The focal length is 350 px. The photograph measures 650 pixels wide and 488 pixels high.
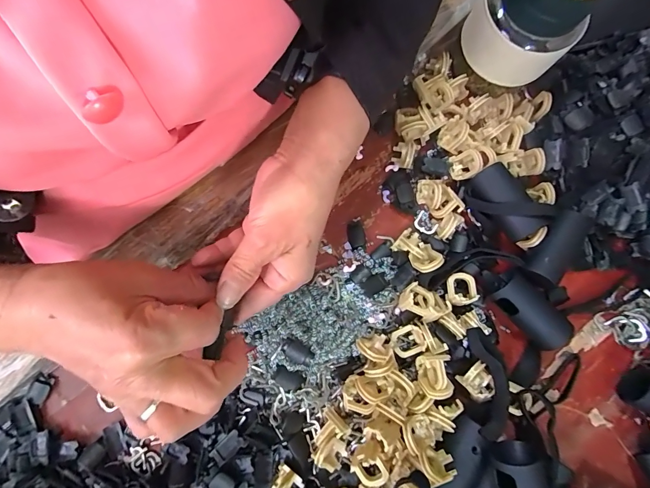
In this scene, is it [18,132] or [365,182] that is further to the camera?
[365,182]

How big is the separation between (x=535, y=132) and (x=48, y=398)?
1.461 feet

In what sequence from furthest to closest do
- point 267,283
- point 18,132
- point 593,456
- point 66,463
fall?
point 593,456 > point 66,463 > point 267,283 > point 18,132

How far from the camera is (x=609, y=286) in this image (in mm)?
298

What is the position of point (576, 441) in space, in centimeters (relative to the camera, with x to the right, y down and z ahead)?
(20.2, 15.9, 28.1)

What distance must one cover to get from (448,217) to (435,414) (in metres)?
0.151

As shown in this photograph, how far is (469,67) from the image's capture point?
0.293 meters

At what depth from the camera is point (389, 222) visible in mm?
298

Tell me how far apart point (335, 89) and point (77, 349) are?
0.635ft

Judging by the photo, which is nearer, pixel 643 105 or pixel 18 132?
pixel 18 132

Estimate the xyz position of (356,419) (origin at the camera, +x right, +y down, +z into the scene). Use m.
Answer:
(0.023, 0.130, 0.261)

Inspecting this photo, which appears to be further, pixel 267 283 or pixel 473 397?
pixel 473 397

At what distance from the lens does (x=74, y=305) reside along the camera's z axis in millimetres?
166

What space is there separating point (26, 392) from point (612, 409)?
456 mm

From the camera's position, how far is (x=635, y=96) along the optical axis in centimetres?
28.8

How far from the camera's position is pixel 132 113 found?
13.5 centimetres

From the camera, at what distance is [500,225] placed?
282mm

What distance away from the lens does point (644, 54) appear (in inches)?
12.02

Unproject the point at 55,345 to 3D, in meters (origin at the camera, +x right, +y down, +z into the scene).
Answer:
(-0.129, 0.048, 0.168)

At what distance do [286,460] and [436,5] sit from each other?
0.333 metres

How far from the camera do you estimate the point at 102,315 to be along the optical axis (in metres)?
0.165

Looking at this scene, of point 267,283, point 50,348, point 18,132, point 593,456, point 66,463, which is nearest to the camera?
point 18,132

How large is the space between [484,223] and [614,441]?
0.664 ft
